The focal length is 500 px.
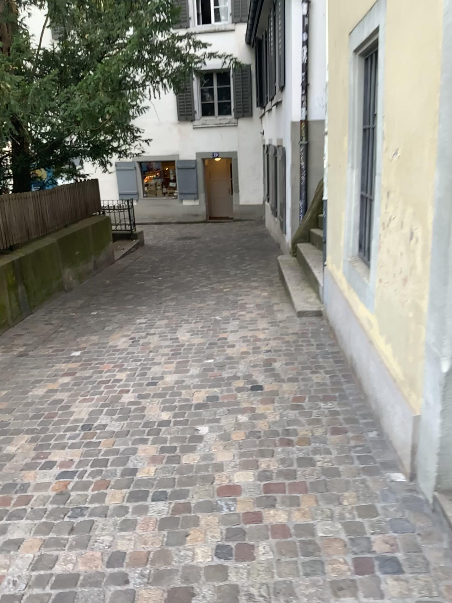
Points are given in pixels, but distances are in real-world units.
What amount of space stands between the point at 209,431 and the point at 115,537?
3.08 feet

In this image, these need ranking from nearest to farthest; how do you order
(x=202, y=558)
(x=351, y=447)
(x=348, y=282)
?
(x=202, y=558) < (x=351, y=447) < (x=348, y=282)

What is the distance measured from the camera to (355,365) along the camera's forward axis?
3.43 metres

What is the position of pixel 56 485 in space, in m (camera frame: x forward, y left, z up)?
(2.58, 0.87, -0.98)

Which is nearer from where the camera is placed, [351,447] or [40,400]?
[351,447]

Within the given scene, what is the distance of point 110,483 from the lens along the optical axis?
8.43ft

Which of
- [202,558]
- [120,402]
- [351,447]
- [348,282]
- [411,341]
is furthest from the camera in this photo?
[348,282]

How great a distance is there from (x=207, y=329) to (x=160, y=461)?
2.25m

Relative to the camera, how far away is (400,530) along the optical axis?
205 cm

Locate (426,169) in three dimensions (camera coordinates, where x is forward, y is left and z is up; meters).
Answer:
(2.00, -0.80, 0.50)

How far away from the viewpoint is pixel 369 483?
2367 mm

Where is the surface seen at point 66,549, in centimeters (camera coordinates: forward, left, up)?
(214, 68, -109)

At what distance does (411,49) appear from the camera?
2.22 m

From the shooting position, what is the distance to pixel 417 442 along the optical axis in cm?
219

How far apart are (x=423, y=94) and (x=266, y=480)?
188cm

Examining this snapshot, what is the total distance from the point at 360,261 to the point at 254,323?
55.0 inches

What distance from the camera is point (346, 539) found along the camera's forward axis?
2.03 meters

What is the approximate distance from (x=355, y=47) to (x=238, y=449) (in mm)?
2734

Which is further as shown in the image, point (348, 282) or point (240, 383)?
point (348, 282)

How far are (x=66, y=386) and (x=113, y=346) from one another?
0.89 meters

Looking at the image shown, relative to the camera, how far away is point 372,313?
3008 millimetres

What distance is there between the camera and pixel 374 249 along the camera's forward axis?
285 cm

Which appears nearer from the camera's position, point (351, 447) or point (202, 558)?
point (202, 558)
